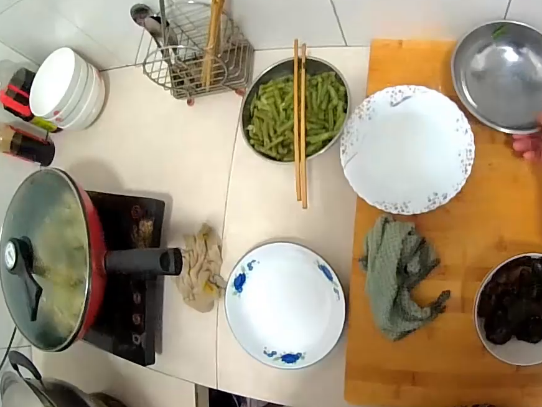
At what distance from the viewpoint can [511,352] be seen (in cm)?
39.6

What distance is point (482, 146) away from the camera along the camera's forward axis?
482 millimetres

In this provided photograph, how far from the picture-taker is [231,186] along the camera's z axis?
0.641 metres

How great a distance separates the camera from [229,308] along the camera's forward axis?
0.582 m

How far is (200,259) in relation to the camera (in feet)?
2.031

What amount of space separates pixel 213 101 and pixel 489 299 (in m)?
0.557

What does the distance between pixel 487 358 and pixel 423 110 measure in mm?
366

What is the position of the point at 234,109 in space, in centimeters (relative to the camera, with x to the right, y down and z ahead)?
(-6.9, -16.2, 66.0)

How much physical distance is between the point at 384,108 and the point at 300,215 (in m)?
0.205

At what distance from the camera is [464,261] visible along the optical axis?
1.526ft

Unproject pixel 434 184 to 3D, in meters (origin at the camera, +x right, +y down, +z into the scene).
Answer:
(0.219, -0.026, 0.483)

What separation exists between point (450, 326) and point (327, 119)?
1.125 ft

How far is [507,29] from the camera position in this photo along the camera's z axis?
41.7 cm

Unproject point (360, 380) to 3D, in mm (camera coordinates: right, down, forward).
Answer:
(113, 252, 493)

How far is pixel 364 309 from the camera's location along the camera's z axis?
0.504 meters

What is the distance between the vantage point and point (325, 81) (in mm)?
550
